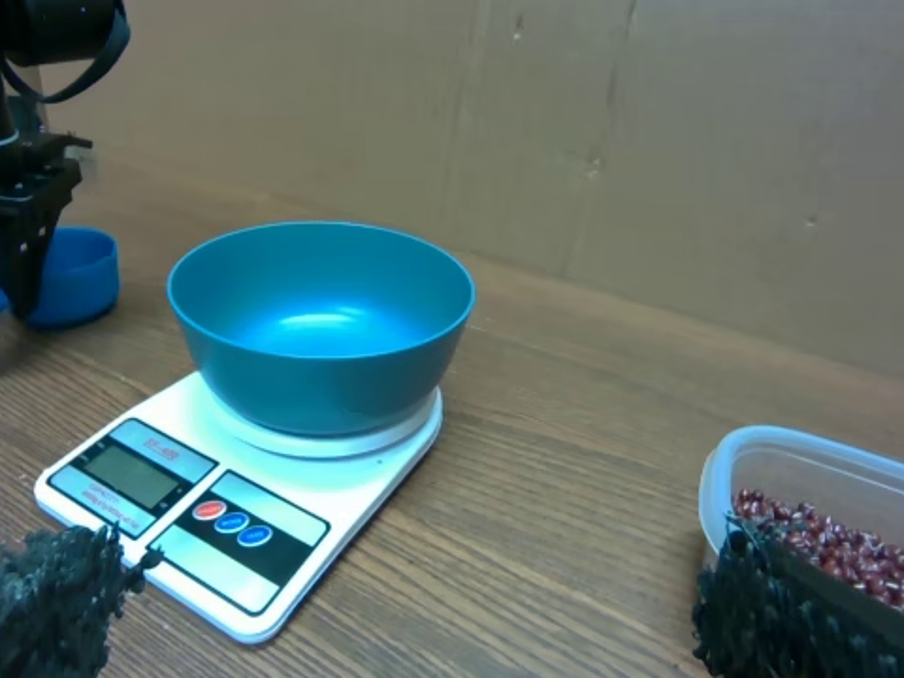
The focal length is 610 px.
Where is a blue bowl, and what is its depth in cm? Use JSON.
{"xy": [322, 304], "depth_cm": 42.1}
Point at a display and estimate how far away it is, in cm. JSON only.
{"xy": [134, 479], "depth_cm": 31.1}
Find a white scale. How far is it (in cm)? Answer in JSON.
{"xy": [251, 500], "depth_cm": 30.5}
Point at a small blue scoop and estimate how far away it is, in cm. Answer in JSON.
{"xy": [80, 274], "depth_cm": 43.5}
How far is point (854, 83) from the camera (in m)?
0.467
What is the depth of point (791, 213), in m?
0.519
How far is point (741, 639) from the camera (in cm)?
8.7
